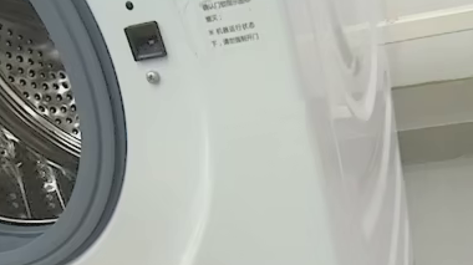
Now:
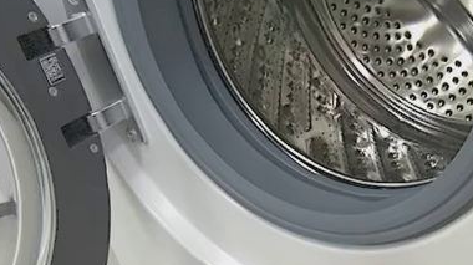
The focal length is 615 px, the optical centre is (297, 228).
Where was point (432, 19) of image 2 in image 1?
hidden
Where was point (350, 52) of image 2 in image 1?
[23, 103]
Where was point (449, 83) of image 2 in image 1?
hidden
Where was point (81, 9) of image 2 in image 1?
out of view
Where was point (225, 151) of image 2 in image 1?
out of view
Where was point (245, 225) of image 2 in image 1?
out of view
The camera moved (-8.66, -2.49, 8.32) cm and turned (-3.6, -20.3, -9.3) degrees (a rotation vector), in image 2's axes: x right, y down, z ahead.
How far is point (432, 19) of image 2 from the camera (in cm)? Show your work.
In image 1: hidden, so can't triangulate
Depth by eye ≈ 68.1 cm
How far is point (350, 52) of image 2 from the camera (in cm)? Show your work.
In image 1: (23, 103)
Lens distortion: small
Corrected for the turn = (23, 103) rotated by (3.6, 20.3, 9.3) degrees = (279, 51)
Shift in x = 279 - 350 = -71 px
Pixels from centre = 279 - 297 = -18 px
Depth = (focal length * move right - pixels from centre * move ahead) / shift = (615 * (-8.66) - (-18) * 8.32) / (-71) = (-5325.9 - (-149.76)) / (-71) = -5176.14 / (-71) = 72.9 cm
